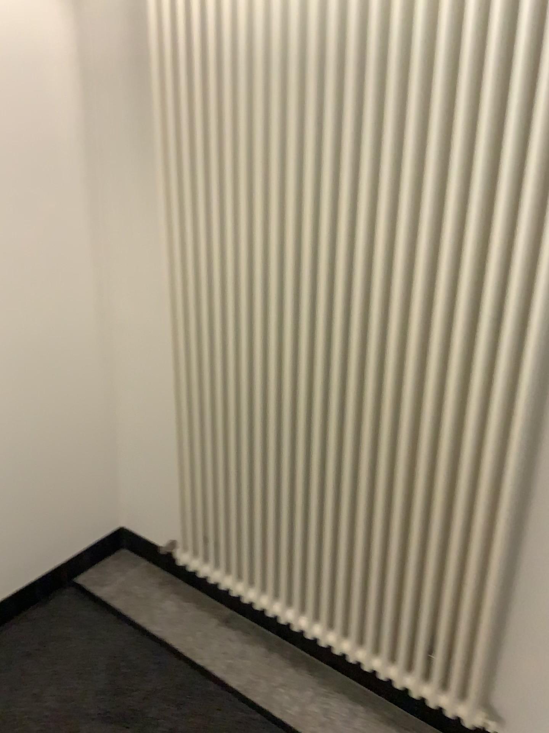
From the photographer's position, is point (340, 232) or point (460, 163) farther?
point (340, 232)

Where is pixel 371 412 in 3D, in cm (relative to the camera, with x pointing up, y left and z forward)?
(-12, -23, 141)

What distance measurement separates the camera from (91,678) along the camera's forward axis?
69.4 inches

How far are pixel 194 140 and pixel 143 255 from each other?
0.45 m

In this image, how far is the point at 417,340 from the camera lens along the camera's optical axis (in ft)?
4.27

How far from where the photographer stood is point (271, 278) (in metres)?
1.47

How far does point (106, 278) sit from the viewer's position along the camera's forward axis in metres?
1.99

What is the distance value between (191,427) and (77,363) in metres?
0.49

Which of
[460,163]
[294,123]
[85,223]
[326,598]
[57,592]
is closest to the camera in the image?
[460,163]

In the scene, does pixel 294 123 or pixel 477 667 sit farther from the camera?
pixel 477 667

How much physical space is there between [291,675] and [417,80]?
159 cm

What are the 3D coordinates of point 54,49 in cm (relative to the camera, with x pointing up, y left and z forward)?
(87, 61, 171)

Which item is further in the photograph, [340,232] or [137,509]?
[137,509]

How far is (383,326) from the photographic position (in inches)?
52.7

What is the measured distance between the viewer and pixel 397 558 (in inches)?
58.6

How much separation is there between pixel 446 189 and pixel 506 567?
2.84ft

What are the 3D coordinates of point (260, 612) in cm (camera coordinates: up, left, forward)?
(-79, 4, 190)

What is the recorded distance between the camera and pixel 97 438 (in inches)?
84.6

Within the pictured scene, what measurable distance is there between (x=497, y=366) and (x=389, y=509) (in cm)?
47

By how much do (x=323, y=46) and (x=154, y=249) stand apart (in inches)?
30.9

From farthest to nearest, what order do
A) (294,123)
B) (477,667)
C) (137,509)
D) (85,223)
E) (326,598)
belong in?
(137,509)
(85,223)
(326,598)
(477,667)
(294,123)

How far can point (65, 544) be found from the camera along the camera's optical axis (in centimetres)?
212

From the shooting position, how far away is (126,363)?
2.05 meters
